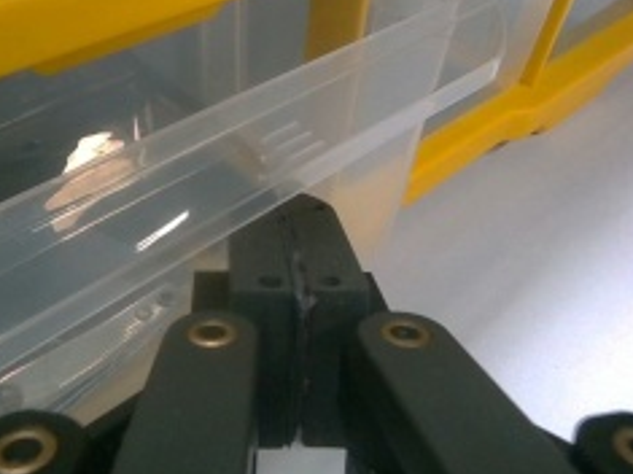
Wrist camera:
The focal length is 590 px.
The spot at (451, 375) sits 6.8 centimeters from the camera.
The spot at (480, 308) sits 20.1 centimeters from the camera.
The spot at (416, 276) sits 20.7 centimeters from the camera.
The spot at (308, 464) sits 15.4 centimeters from the camera.
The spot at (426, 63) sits 10.4 centimeters from the camera.
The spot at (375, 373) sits 6.9 centimeters from the camera.
